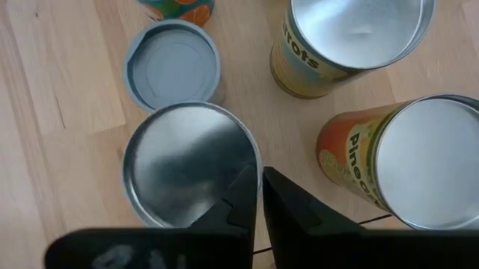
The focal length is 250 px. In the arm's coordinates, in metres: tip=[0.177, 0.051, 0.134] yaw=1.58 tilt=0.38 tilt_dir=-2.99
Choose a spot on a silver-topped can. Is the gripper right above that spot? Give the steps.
Silver-topped can: pixel (345, 37)
Where the gripper would land: (257, 157)
Gap right in the picture ≈ 0.042 m
Gap up in the picture ≈ 0.067 m
Picture right, in the arm's axes = (cos(yaw), sin(yaw)) = (cos(1.58), sin(1.58)) = (-0.009, 1.000)
Picture up, in the arm's axes = (-sin(yaw), cos(yaw)) = (-1.000, -0.009)
Move = gap right × picture right + gap up × picture up = 0.042 × (-0.009, 1.000) + 0.067 × (-1.000, -0.009) = (-0.067, 0.041) m
Target = tip + move = (0.177, 0.051) + (-0.067, 0.041) = (0.110, 0.092) m
Distance to move = √((-0.067)² + 0.041²) = 0.079 m
Lined up (within 0.02 m)? 0.079 ≥ 0.02, so no
